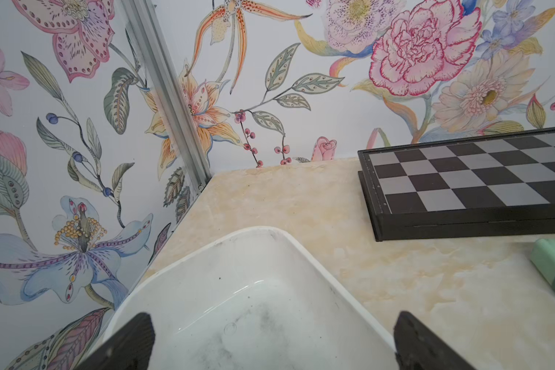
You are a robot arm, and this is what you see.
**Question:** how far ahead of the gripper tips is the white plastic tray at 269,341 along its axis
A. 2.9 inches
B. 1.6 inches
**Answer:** A

